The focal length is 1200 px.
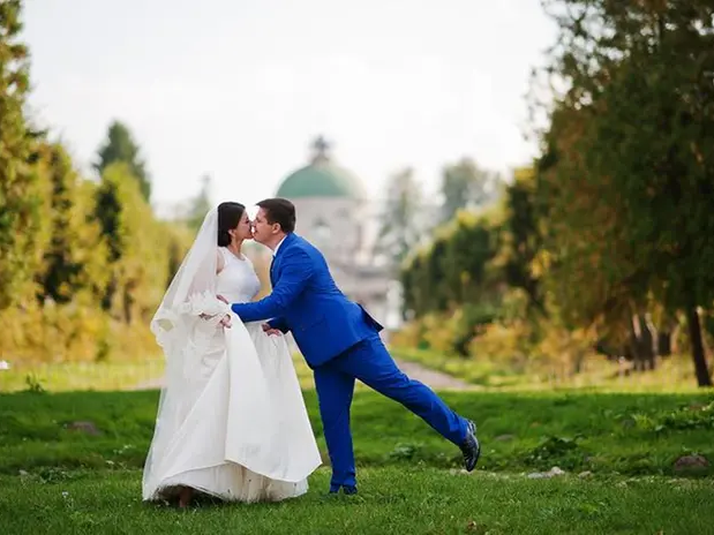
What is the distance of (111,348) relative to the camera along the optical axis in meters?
37.1

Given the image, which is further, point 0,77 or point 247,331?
point 0,77

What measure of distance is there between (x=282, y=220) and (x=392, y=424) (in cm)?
750

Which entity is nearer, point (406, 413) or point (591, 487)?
point (591, 487)

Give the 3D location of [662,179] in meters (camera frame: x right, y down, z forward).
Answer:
(5.46, -1.58, 21.56)

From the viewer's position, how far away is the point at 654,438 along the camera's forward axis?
1323 cm

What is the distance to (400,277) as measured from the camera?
75782mm

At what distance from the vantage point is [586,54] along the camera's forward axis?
2326cm

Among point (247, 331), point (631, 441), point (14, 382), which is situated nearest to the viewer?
point (247, 331)

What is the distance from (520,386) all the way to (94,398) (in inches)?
399

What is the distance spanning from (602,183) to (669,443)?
408 inches

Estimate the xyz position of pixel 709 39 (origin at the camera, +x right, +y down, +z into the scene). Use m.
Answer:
(6.07, -3.92, 20.75)

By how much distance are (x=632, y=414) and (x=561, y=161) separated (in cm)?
1122

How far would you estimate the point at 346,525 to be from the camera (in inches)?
292

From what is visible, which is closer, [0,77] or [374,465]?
[374,465]

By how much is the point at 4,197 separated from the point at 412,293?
47.8 metres

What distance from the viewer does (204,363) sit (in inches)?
355

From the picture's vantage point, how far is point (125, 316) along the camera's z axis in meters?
44.1

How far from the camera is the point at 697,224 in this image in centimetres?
2075

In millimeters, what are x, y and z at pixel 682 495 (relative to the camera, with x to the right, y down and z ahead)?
(2360, 1653, 8751)

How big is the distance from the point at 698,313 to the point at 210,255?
15400 mm

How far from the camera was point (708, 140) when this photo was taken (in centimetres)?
2059

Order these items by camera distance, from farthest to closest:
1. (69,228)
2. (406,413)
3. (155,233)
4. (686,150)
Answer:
(155,233) > (69,228) > (686,150) > (406,413)
